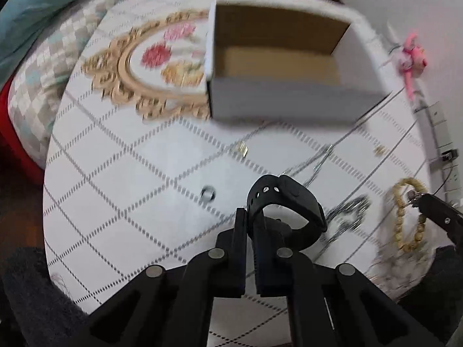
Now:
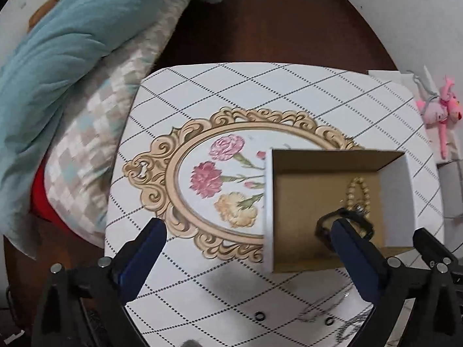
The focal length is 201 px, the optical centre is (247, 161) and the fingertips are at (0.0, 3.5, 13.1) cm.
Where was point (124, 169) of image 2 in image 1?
[82, 65]
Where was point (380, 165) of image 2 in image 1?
[333, 45]
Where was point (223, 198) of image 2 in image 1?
[169, 66]
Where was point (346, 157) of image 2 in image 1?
[294, 23]
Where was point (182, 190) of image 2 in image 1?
[132, 66]
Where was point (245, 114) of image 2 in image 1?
[198, 12]
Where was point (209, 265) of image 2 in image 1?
[149, 129]
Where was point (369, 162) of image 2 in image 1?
[322, 42]
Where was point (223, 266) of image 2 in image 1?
[163, 129]
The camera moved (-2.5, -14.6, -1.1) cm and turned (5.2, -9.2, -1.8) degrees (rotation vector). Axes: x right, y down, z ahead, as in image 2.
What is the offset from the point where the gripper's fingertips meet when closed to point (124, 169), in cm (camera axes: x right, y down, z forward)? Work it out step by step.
In image 1: (82, 65)
Lens distortion: too large to triangulate
Estimated depth ≈ 26.5 cm
Right of the camera ≈ -18.6 cm
Down from the camera ≈ 1.3 cm
From the fingertips = (right, down, depth) - fingertips = (-18.6, 1.3, 26.5) - (0.0, 3.5, 13.1) = (-18.6, -2.2, 13.4) cm
Would the fingertips close on that exact spot? no
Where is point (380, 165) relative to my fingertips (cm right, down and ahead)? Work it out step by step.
In image 1: (333, 45)
Lens distortion: too large to triangulate
Estimated depth ≈ 23.2 cm
Right of the camera ≈ 18.3 cm
Down from the camera ≈ 0.7 cm
From the fingertips = (right, down, depth) - fingertips = (18.3, 0.7, 23.2) - (0.0, 3.5, 13.1) = (18.3, -2.8, 10.1) cm
Would the fingertips close on that exact spot? no
